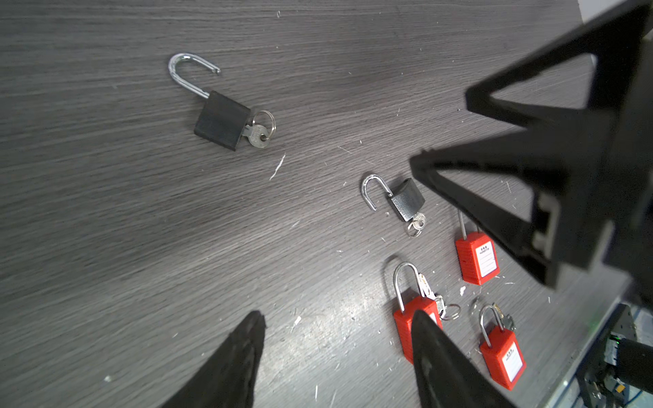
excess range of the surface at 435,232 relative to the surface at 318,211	2.1 inches
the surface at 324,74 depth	8.3 inches
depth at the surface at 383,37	9.6 inches
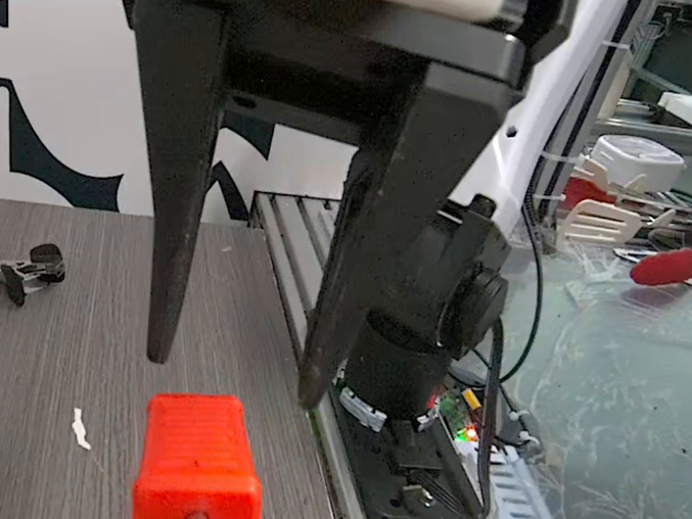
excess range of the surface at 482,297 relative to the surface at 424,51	9.3 inches
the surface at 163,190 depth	6.0 inches
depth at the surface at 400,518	15.7 inches
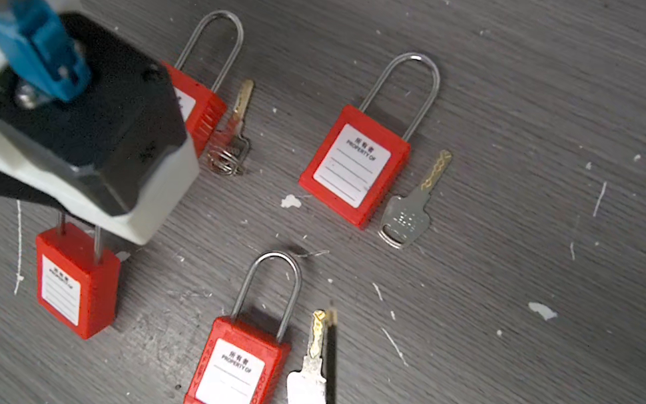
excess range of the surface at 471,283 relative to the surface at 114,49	4.5 inches
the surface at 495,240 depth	8.7 inches
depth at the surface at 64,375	10.1 inches
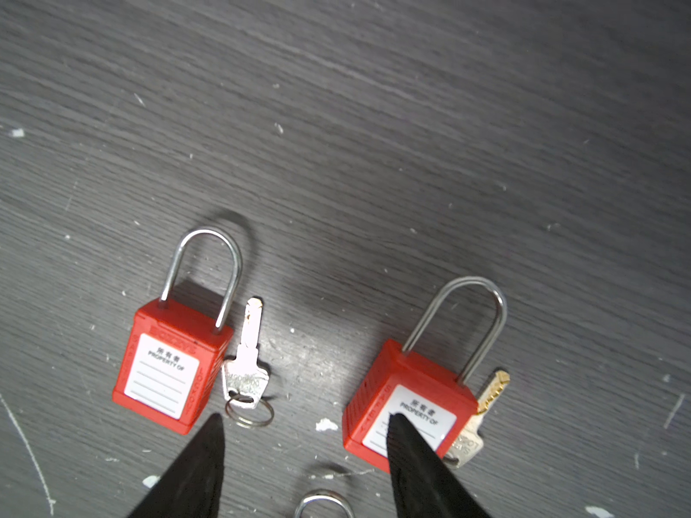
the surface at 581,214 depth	5.1 inches
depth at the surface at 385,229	5.0 inches
